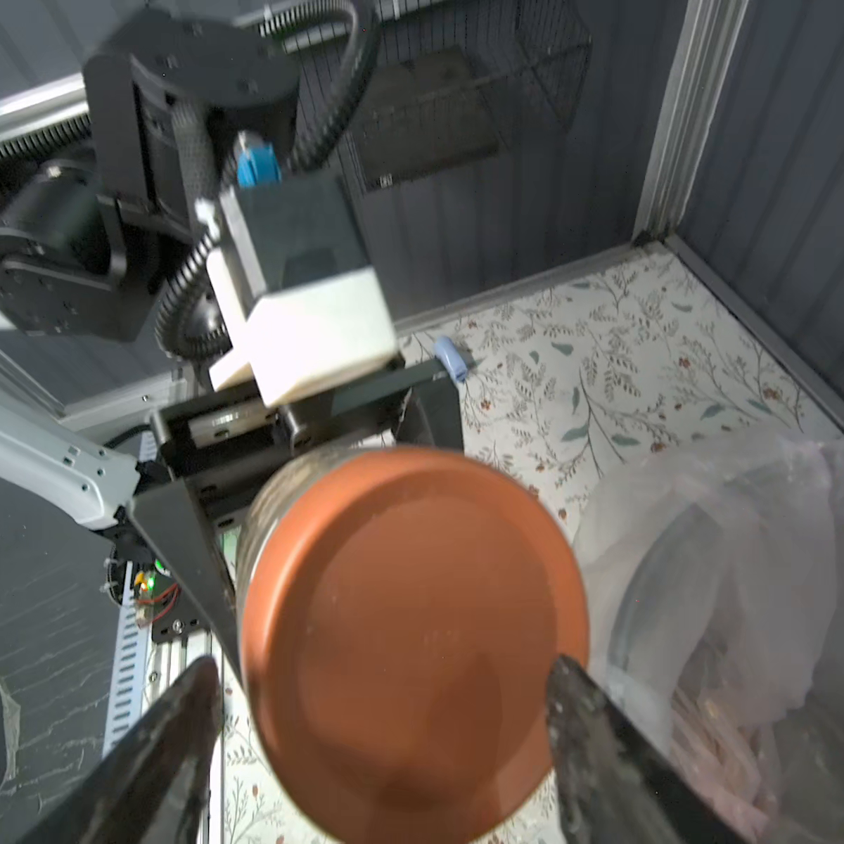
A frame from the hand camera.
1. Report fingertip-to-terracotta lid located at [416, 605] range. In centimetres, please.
1.5 cm
